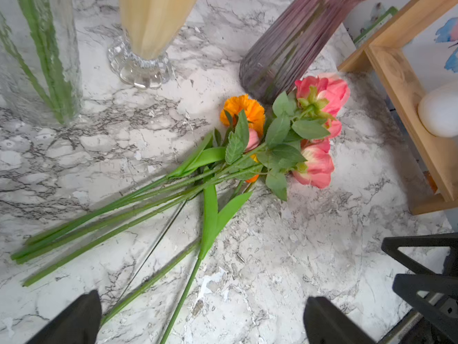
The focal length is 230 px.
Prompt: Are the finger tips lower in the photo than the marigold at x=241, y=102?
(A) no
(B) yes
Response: B

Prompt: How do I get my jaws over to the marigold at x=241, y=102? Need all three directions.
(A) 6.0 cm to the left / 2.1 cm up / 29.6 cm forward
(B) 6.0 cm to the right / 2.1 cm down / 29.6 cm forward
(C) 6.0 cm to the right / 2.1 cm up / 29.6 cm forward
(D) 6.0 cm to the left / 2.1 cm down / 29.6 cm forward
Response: C

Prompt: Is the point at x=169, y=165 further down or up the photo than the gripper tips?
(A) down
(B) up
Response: B

